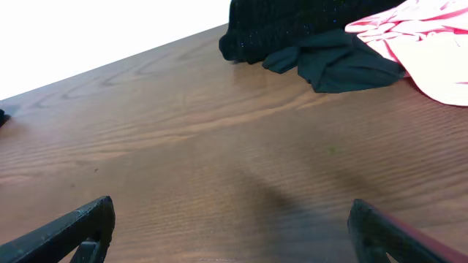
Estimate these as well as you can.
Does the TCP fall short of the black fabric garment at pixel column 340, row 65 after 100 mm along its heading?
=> yes
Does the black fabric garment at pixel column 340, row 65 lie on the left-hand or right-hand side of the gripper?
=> right
